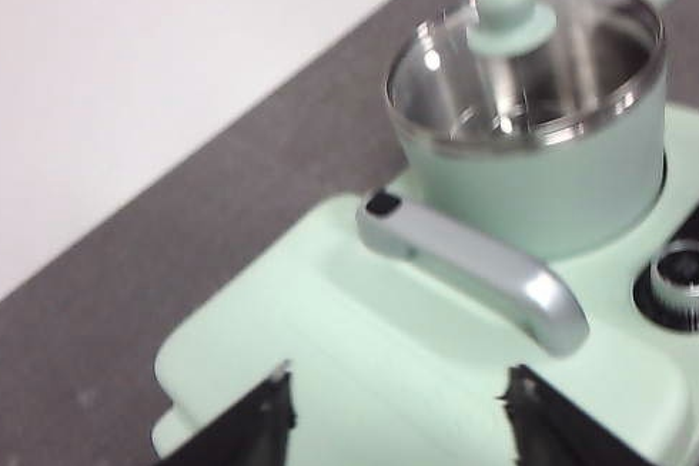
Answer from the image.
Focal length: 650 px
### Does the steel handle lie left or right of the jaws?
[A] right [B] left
A

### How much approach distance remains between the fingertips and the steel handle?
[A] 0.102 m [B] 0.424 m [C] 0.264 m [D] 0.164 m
D

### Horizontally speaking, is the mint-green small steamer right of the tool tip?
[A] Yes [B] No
A

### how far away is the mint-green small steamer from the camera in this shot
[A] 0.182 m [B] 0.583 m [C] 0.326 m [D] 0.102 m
C

